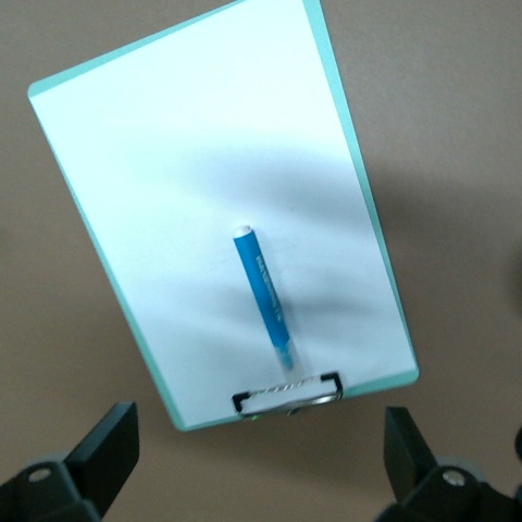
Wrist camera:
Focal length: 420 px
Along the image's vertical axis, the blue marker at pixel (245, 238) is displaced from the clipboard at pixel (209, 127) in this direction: down.
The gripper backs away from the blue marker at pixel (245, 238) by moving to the right.
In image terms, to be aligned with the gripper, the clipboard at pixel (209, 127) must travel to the right.
